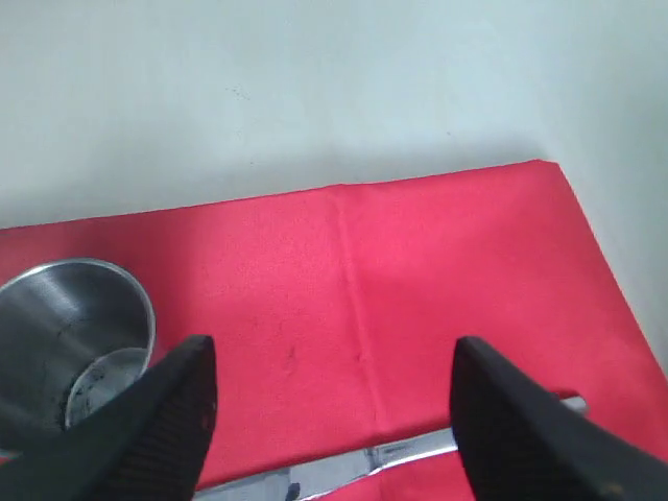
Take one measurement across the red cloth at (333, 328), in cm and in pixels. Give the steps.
Actual span ≈ 14.6 cm
Edge pixels: (326, 187), (340, 451)
Apparent span = √((340 - 326)² + (451 - 187)²) = 264 px
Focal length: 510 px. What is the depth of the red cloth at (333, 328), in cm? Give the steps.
Distance = focal length × actual span / apparent span = 510 × 14.6 / 264 = 28.2 cm
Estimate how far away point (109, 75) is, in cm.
39.2
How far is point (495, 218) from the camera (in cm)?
30.9
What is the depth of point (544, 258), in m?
0.297
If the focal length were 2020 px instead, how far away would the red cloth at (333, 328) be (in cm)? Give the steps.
Distance = focal length × actual span / apparent span = 2020 × 14.6 / 264 = 111.7 cm
